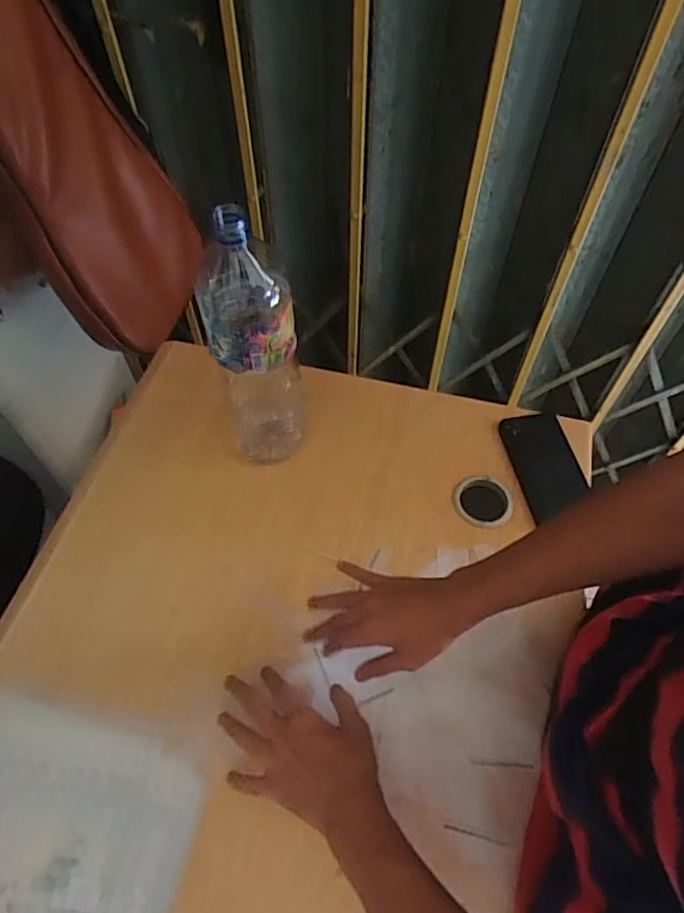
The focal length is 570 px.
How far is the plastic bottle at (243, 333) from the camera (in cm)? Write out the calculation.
Edge pixels: (219, 204), (282, 461)
Physical size ≈ 27.3 cm
Apparent size = √((282 − 219)² + (461 − 204)²) = 265 px
Depth = focal length × physical size / apparent size = 570 × 27.3 / 265 = 58.7 cm
